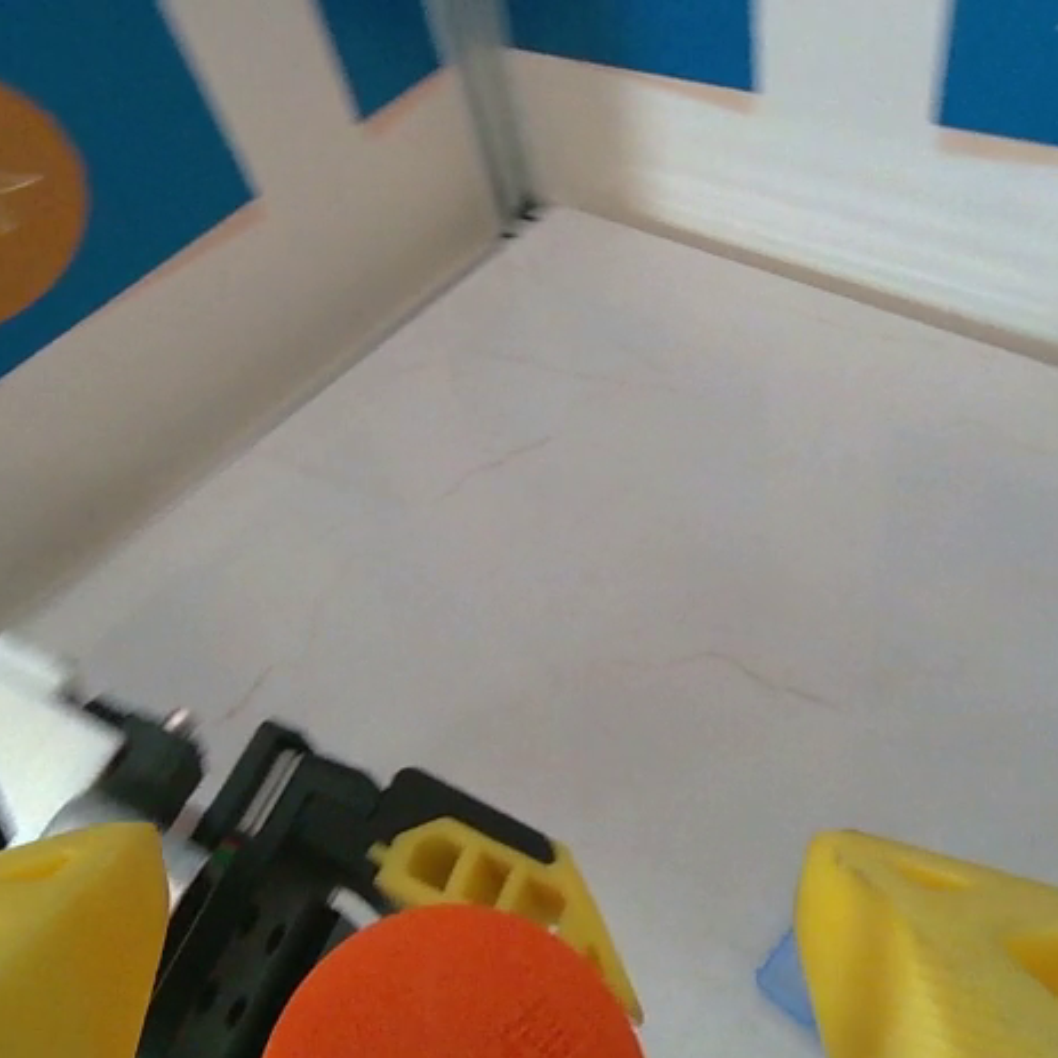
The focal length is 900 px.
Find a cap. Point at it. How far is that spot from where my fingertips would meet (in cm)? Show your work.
Where the fingertips would meet: at (481, 869), depth ≈ 9.4 cm
Cap: at (451, 1020), depth ≈ 11.3 cm
Ahead = object depth - fingertip depth = 11.3 - 9.4 = 1.9 cm
Right of the fingertips ≈ -0.4 cm
Down from the fingertips ≈ 2.6 cm
Straight-line distance = √(ahead² + right² + down²) = √(1.9² + (-0.4)² + 2.6²) = 3.2 cm
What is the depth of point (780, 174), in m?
0.638
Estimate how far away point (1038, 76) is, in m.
0.475
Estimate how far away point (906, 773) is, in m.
0.431
